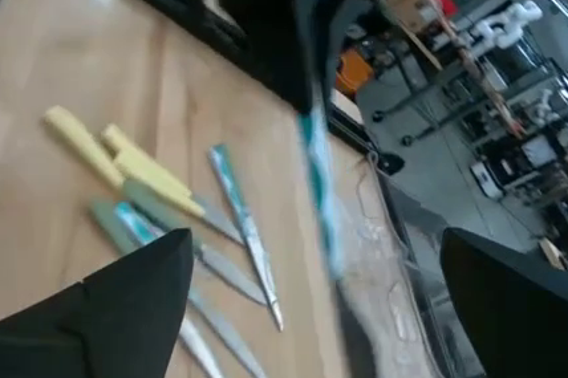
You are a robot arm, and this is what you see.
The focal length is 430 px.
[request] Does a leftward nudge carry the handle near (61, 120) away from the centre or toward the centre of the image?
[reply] away from the centre
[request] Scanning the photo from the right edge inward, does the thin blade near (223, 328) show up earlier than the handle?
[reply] yes
